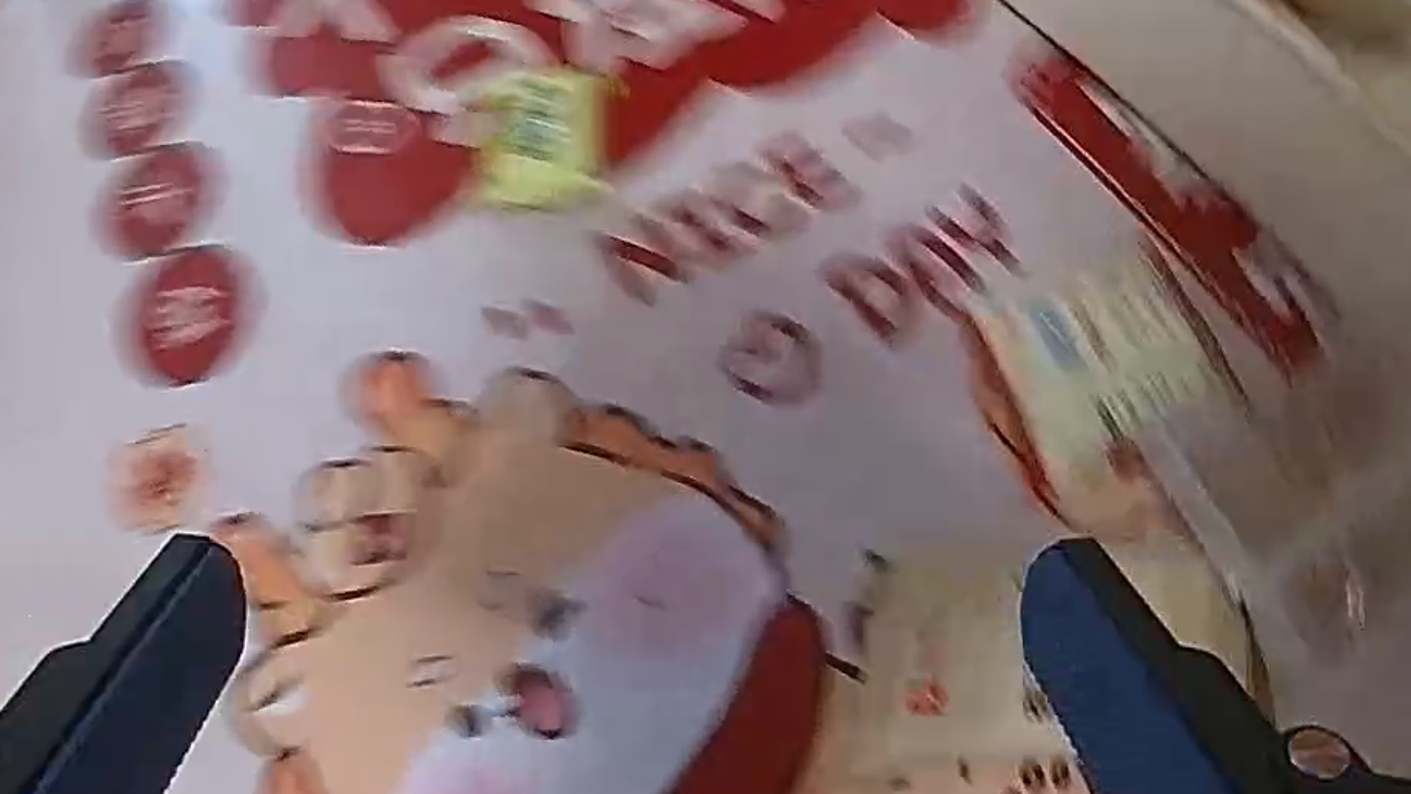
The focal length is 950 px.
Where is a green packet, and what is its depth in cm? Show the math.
Pixel: (538, 158)
Endpoints: (484, 137), (601, 141)
Size in the image = sqrt((601 - 484)**2 + (141 - 137)**2) = 117 px
Real size ~ 4.4 cm
Depth = focal length * real size / size in the image = 950 * 4.4 / 117 = 35.7 cm
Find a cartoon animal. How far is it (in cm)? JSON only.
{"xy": [547, 714], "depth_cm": 24.7}
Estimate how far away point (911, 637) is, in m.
0.236
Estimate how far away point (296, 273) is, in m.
0.340
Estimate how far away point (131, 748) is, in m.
0.076
